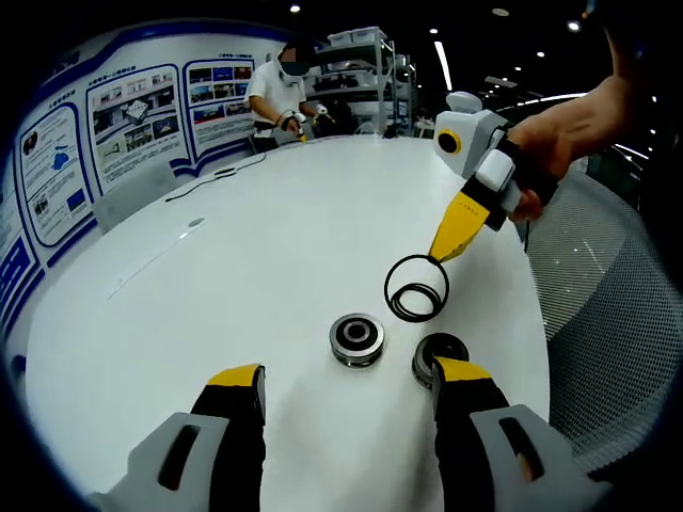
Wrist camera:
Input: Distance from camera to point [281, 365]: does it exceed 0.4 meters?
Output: No
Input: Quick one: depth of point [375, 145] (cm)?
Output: 101.0 centimeters
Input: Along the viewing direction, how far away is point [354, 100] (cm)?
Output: 226.8 centimeters
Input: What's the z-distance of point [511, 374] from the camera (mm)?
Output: 133 millimeters
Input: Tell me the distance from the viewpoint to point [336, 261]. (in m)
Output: 0.270 meters
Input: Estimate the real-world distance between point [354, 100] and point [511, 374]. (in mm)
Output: 2971 millimeters
